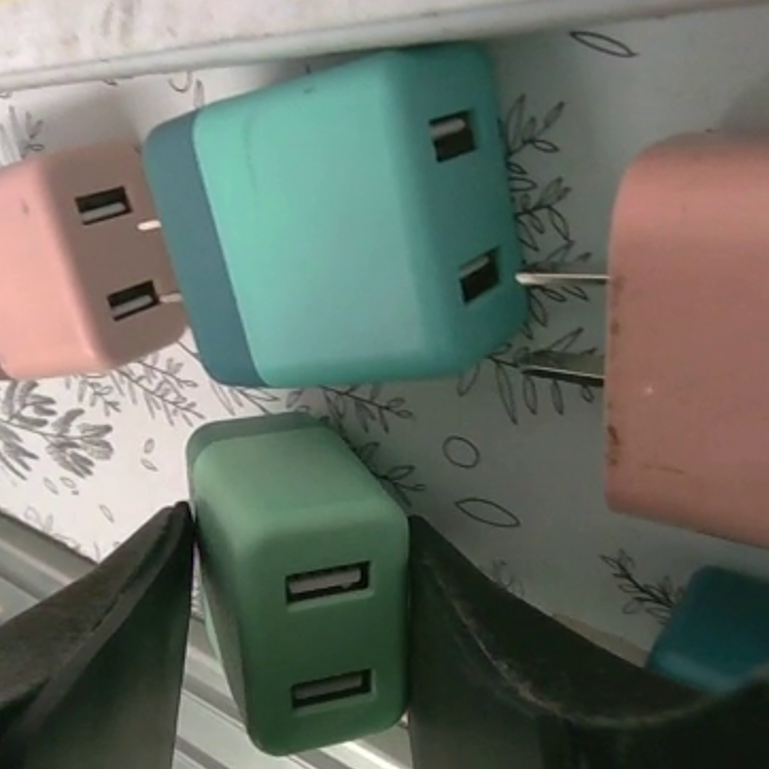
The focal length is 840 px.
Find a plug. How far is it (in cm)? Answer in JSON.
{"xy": [304, 540], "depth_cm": 12.0}
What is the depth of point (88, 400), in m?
0.207
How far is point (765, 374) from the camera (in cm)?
7.7
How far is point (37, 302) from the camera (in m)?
0.155
